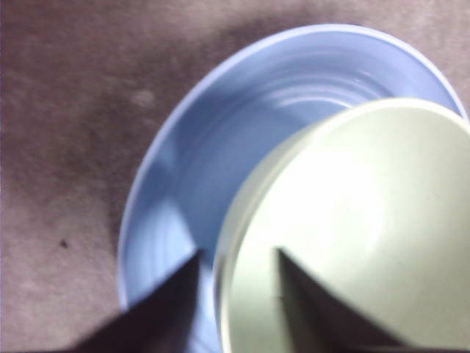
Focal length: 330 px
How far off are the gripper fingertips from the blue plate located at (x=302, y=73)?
It measures 89 mm.
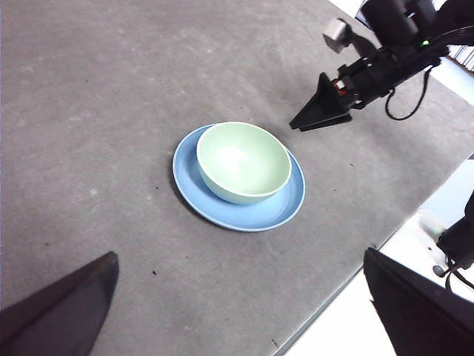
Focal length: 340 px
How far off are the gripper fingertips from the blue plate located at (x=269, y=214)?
It measures 350 mm.
